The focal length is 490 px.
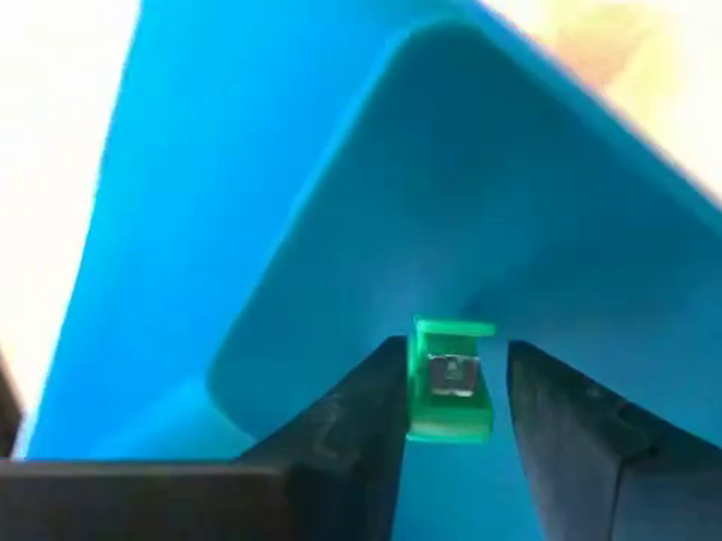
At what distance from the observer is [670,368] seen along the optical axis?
115 mm

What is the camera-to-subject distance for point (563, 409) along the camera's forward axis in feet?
0.23

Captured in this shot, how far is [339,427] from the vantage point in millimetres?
67

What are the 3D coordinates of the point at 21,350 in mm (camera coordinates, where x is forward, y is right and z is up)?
(234, -151, -36)

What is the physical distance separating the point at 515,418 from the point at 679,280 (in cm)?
5.2

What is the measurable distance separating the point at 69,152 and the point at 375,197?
11.3 cm

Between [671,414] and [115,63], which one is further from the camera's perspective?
[115,63]

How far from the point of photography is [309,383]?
174mm

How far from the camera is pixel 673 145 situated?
0.10m

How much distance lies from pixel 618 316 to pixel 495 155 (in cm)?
5.0

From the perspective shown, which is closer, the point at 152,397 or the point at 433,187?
the point at 433,187

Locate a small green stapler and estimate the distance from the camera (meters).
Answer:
(452, 380), 0.100 meters

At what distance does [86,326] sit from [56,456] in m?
0.05

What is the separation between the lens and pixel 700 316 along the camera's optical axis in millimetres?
106

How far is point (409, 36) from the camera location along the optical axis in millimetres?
110

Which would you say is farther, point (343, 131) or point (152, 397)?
point (152, 397)

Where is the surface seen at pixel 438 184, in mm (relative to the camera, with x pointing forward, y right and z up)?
(121, 20, 22)

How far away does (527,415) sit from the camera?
0.09 meters
